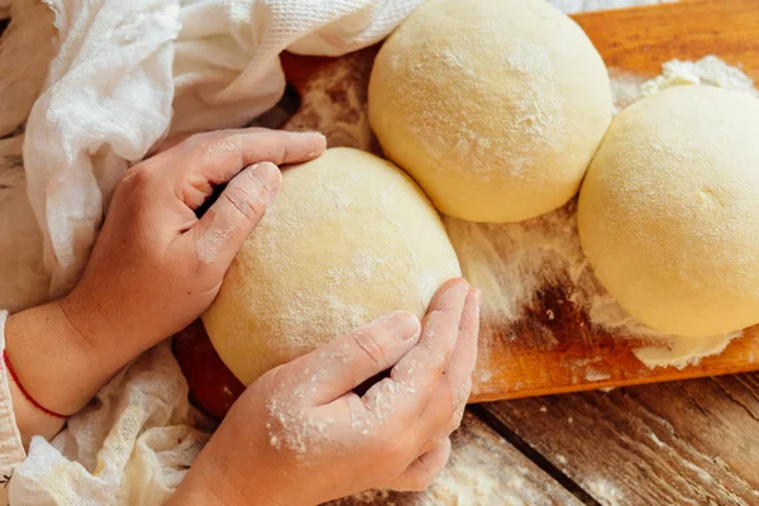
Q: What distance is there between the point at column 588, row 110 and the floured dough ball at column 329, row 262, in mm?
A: 152
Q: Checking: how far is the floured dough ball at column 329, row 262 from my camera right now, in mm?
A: 494
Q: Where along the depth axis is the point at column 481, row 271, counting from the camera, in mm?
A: 554
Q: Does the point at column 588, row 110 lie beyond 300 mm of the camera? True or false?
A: True
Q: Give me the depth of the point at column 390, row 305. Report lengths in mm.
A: 494
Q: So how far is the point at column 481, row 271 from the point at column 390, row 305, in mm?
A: 80
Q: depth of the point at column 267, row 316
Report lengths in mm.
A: 493
